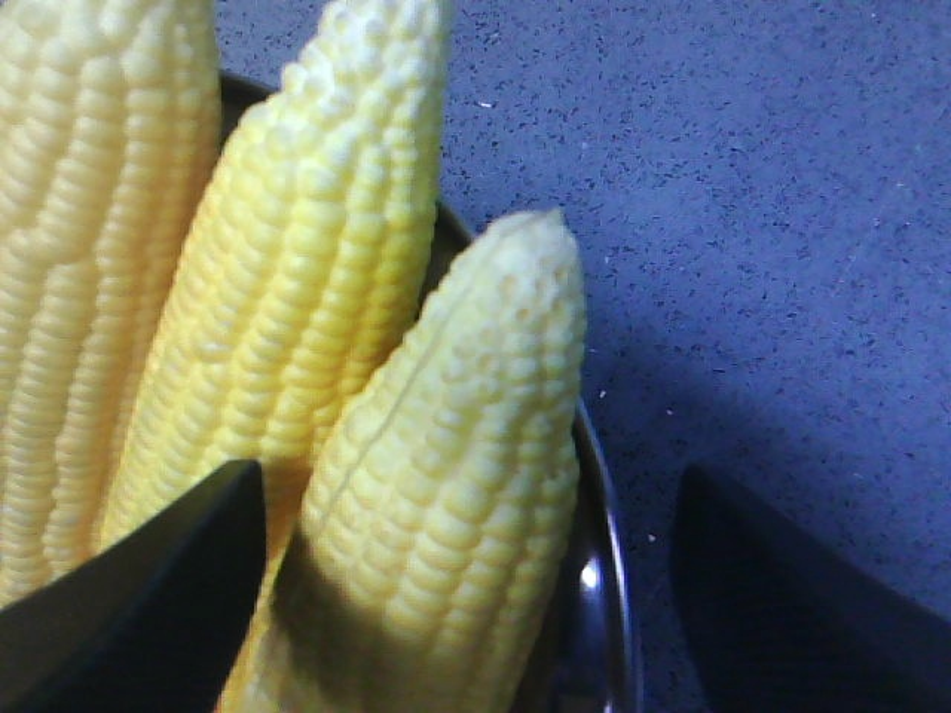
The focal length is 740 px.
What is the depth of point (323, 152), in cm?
10.7
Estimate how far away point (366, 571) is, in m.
0.101
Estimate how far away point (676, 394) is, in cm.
26.8
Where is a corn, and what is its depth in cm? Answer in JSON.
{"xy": [413, 585], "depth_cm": 9.9}
